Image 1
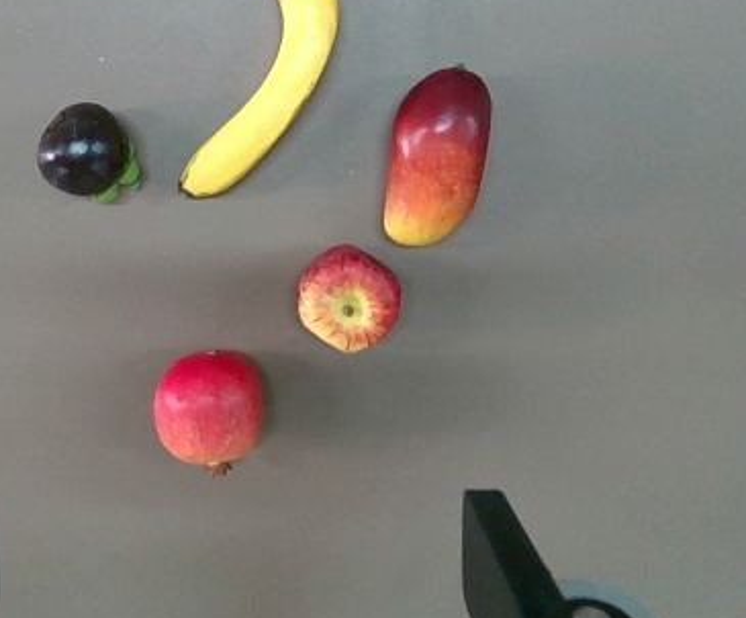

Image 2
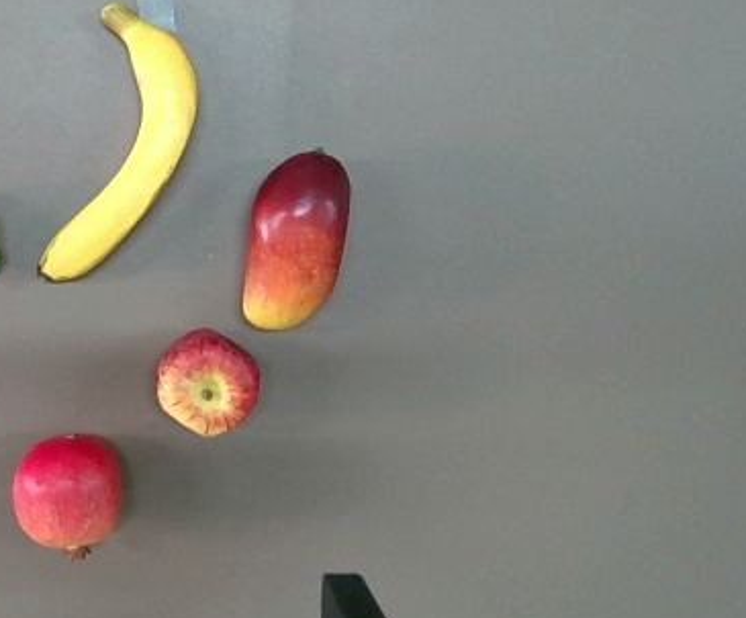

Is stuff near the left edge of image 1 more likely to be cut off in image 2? yes
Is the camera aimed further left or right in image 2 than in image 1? right
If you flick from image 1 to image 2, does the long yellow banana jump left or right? left
